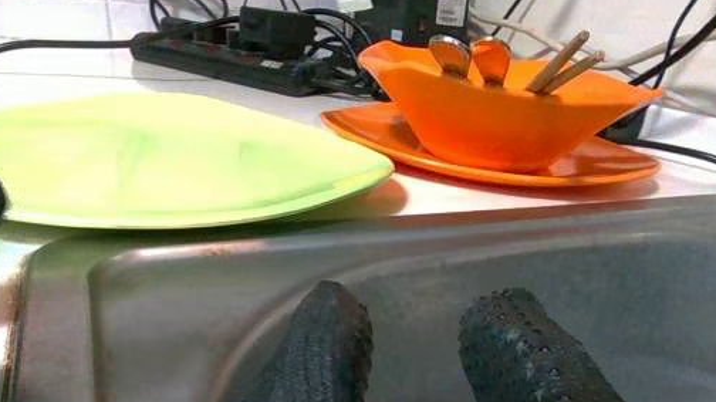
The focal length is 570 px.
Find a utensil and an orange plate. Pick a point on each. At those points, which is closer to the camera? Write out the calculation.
Utensil: at (492, 54), depth: about 28.9 cm
Orange plate: at (378, 125), depth: about 41.7 cm
Depths: 28.9 < 41.7
Answer: utensil
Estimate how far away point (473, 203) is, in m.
0.31
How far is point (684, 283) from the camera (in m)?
0.31
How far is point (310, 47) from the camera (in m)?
0.60
